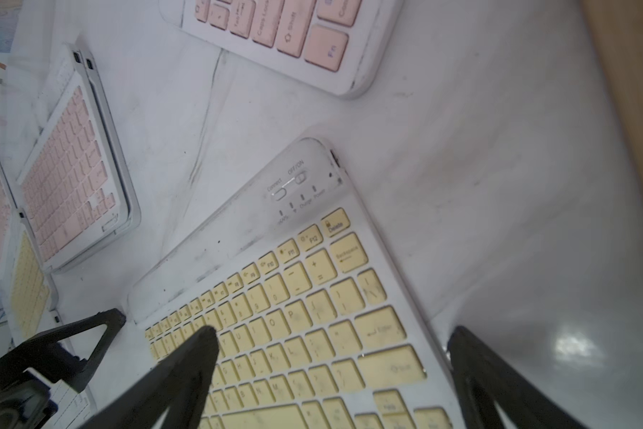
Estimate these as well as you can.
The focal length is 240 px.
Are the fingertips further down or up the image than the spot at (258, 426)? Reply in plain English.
In the image, the fingertips appear further up.
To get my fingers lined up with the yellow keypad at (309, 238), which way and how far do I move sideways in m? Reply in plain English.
0.013 m to the left to line up with the yellow keypad at (309, 238).
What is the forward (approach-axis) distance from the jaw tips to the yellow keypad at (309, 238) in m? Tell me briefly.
Around 0.043 m forward.
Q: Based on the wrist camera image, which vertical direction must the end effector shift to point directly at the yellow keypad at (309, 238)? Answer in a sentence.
I'd say up.
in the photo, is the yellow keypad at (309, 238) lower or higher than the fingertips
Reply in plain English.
In the photo, the yellow keypad at (309, 238) appears higher than the fingertips.
